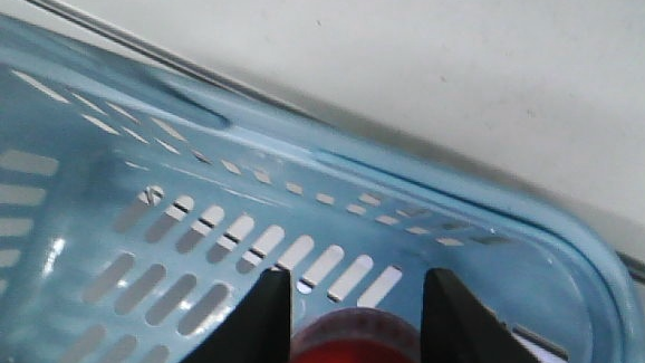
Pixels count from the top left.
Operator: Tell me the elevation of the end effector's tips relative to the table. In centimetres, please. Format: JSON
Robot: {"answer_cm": 12.8}
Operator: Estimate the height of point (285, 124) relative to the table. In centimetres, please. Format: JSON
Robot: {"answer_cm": 11.3}
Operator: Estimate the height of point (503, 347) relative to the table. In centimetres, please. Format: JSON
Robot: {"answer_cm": 15.5}
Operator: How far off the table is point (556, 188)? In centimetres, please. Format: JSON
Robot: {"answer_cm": 0.0}
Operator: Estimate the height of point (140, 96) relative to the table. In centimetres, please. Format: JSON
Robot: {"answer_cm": 12.0}
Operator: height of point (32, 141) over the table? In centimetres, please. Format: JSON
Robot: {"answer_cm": 2.8}
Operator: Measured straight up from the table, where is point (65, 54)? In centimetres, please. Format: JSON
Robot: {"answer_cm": 13.2}
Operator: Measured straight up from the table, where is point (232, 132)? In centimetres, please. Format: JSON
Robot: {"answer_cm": 10.8}
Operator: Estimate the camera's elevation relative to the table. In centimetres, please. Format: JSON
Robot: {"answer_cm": 24.7}
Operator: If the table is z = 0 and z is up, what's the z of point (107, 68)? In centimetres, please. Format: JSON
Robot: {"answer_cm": 12.8}
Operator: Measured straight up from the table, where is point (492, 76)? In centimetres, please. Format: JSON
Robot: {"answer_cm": 0.0}
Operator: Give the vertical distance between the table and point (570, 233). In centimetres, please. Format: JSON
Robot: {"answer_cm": 9.5}
